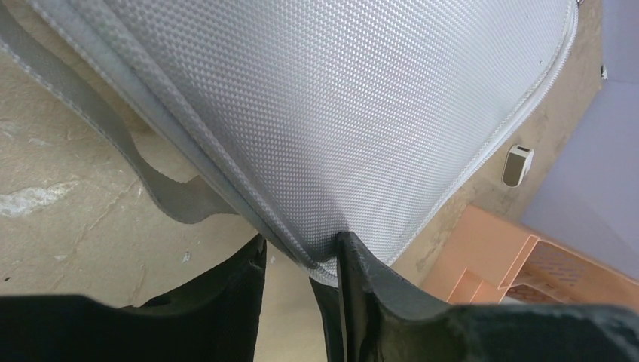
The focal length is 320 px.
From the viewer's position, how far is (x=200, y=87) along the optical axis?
91mm

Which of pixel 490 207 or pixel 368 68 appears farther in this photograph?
pixel 490 207

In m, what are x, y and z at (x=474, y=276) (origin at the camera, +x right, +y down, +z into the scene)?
(0.214, 0.131, 0.458)

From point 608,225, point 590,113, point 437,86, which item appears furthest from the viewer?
point 590,113

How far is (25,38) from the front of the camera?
0.396 feet

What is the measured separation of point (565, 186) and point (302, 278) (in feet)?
2.227

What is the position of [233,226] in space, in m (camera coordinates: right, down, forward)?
(-0.062, 0.029, 0.221)

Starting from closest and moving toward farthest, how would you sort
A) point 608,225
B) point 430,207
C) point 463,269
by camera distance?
point 430,207 → point 463,269 → point 608,225

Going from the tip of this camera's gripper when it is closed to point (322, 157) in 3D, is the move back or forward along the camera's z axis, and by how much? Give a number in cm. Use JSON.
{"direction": "back", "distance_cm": 2.5}

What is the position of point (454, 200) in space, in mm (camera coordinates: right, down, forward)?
(174, 22, 434)

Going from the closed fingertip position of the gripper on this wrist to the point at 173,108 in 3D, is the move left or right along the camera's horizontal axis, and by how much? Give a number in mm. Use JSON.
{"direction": "left", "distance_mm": 34}

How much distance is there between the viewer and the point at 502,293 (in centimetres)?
46.2

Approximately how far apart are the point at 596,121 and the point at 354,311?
0.844 metres

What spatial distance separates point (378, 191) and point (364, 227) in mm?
19

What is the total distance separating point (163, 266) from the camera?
0.199 m

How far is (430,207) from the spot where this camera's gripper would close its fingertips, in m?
0.079

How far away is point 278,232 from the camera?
124 millimetres

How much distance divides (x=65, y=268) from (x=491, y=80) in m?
0.241

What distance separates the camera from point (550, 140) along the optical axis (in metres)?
0.598

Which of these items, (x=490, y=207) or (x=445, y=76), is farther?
(x=490, y=207)

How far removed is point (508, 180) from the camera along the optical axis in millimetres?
506

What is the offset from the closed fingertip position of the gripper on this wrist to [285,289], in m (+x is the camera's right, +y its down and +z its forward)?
(-0.027, 0.069, 0.138)

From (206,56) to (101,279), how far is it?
154 mm

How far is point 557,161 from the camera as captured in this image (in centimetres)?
71.5

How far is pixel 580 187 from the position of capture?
679 mm

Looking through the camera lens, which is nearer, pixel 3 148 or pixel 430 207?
pixel 3 148

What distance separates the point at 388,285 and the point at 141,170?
0.140 meters
